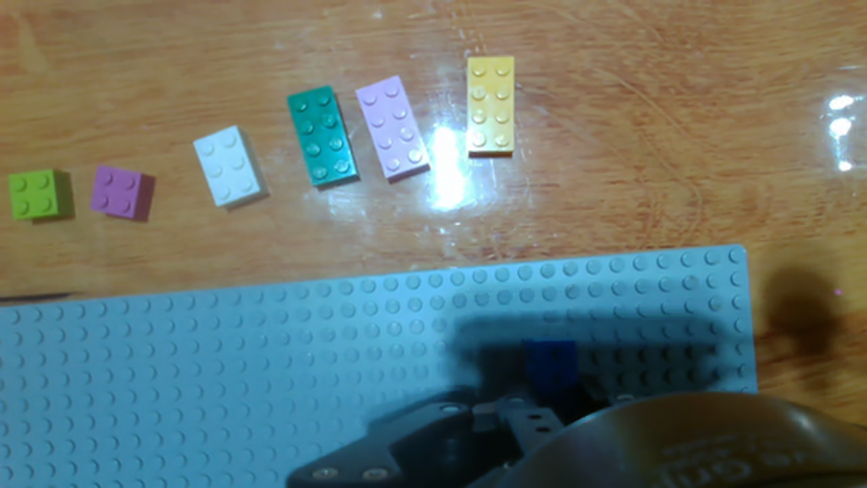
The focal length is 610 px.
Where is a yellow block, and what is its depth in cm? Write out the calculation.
Position in the image: (489, 69)
Opposite edges: (490, 57), (490, 153)
Span in pixels = 153 - 57 = 96 px
True span: about 3.2 cm
Distance from the camera = focal length * true span / span in pixels = 610 * 3.2 / 96 = 20.3 cm
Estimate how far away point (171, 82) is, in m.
0.21
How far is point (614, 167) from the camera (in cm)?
20.9
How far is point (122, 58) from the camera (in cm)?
21.5
